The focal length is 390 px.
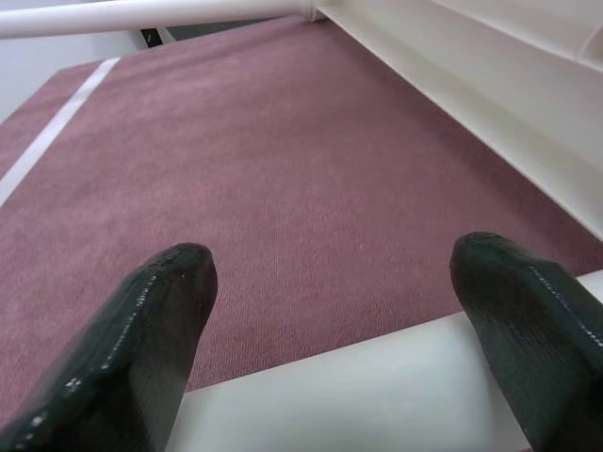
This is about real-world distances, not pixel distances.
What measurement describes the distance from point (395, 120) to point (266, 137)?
0.352 feet

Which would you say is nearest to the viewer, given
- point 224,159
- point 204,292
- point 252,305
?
point 204,292

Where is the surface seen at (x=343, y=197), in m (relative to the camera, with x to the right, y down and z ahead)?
(0.024, -0.019, 0.247)

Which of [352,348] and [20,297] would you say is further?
[20,297]

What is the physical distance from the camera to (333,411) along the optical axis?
3.29 inches

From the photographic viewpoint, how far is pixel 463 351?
0.089m

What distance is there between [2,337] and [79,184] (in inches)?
6.04

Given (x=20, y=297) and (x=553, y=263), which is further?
(x=20, y=297)

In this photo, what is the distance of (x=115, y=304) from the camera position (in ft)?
0.218

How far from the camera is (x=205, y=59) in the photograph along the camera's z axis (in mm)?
524

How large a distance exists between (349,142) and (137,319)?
0.251m

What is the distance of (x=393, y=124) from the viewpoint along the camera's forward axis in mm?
300

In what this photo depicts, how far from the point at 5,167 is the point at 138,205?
21.0 centimetres

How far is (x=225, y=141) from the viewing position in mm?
335

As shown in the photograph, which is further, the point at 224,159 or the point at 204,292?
the point at 224,159

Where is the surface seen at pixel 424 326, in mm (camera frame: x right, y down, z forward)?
(31, 26, 100)

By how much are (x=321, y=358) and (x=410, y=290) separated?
99 millimetres

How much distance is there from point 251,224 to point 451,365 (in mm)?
176

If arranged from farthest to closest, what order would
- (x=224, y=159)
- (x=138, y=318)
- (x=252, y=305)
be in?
1. (x=224, y=159)
2. (x=252, y=305)
3. (x=138, y=318)

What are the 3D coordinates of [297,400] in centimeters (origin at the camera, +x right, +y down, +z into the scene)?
(-0.2, 3.9, 8.7)

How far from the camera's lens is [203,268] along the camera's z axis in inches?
3.73

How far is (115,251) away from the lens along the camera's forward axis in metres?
0.253

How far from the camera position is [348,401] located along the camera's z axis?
0.084 metres
